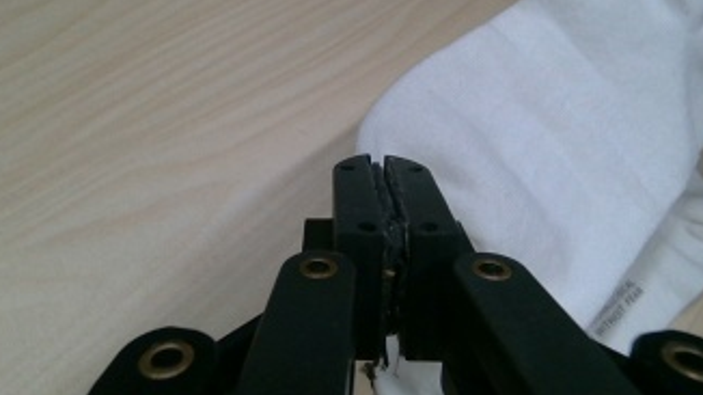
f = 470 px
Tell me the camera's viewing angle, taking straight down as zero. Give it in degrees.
30°.

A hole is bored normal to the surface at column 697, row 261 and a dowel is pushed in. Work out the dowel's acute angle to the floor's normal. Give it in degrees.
9°.

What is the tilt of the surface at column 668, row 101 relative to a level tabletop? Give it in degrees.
19°.

